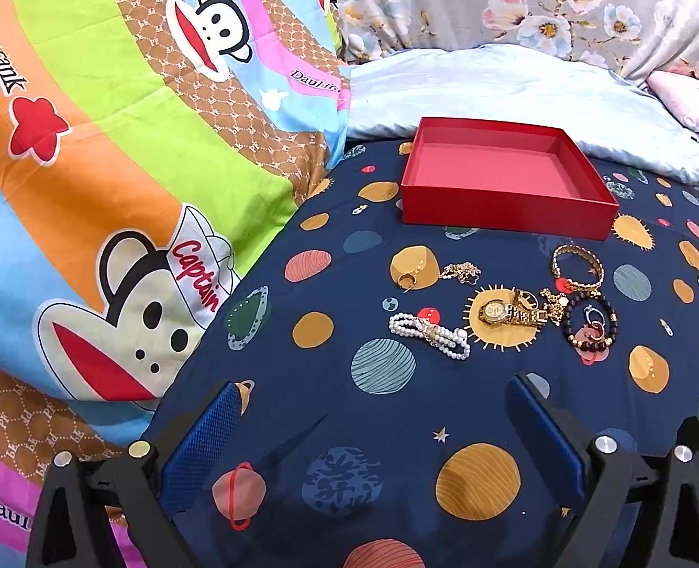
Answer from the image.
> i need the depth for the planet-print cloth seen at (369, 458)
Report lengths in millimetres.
185 millimetres.
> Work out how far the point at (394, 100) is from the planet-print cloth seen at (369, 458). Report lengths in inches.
24 inches.
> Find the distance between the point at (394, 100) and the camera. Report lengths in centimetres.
57 centimetres.
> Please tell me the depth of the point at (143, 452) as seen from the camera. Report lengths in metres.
0.06 metres.
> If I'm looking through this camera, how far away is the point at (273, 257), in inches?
14 inches.
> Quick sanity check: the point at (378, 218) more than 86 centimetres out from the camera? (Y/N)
N.
